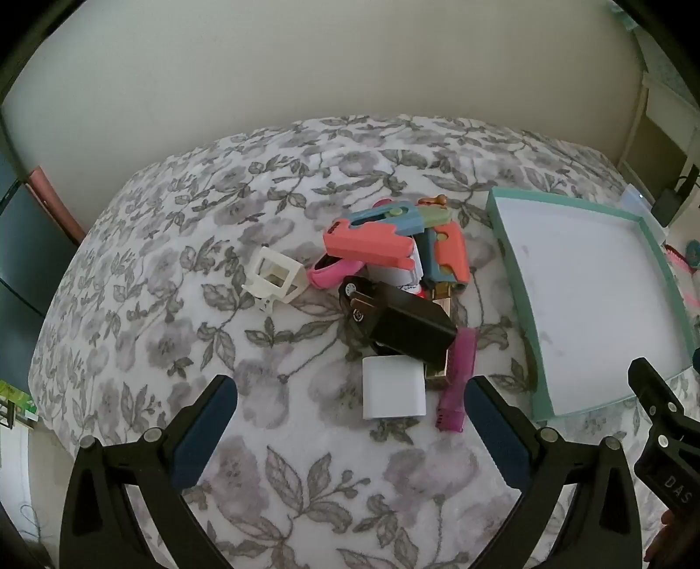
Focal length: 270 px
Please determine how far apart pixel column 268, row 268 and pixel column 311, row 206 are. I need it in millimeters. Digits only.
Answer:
104
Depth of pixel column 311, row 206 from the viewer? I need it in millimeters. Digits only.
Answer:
304
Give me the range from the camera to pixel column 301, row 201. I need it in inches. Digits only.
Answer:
12.3
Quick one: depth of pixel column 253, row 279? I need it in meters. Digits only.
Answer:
0.235
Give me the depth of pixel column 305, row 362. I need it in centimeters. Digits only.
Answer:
21.1
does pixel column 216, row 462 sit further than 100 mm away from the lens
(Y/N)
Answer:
Y.
